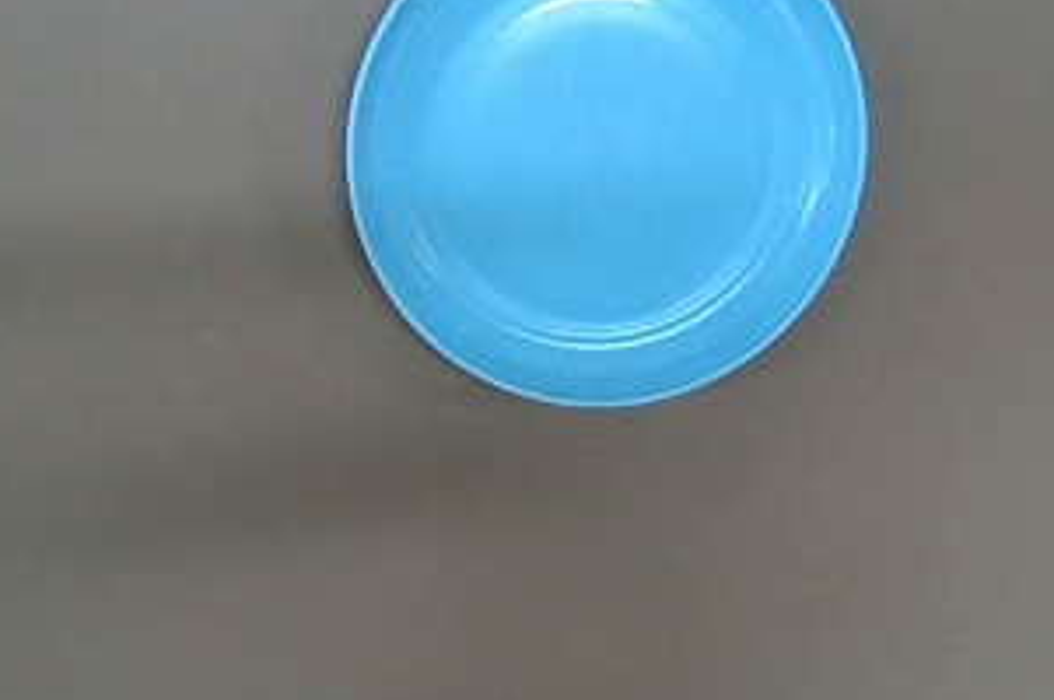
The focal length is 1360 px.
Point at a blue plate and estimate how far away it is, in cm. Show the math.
Pixel: (611, 92)
Edges: (348, 145), (863, 145)
Size in pixels = 863 − 348 = 515 px
True size ≈ 19.6 cm
Depth = focal length × true size ÷ size in pixels = 1360 × 19.6 ÷ 515 = 51.8 cm
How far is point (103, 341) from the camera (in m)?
0.521
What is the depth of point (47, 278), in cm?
51.2
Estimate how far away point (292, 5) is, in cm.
50.1
